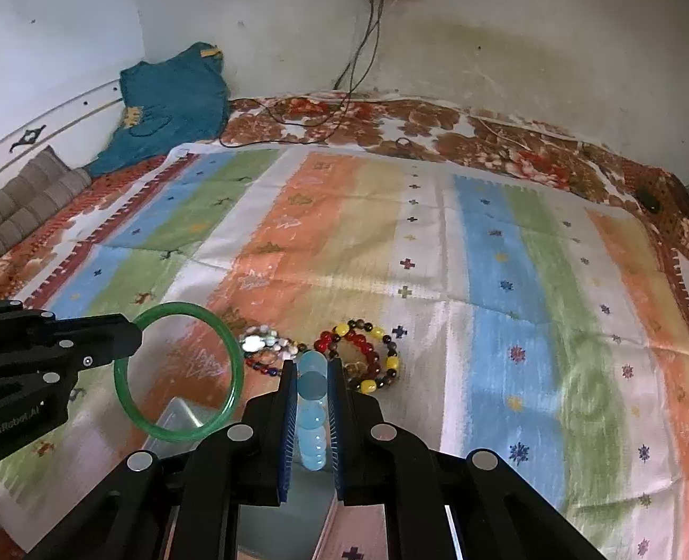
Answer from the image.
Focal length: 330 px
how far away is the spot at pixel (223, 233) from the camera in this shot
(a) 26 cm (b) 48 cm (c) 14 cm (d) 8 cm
(b) 48 cm

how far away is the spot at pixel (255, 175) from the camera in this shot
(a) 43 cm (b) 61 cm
(b) 61 cm

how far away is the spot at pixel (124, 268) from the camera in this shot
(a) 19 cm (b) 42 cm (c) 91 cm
(b) 42 cm

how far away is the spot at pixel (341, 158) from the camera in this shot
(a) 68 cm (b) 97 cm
(a) 68 cm

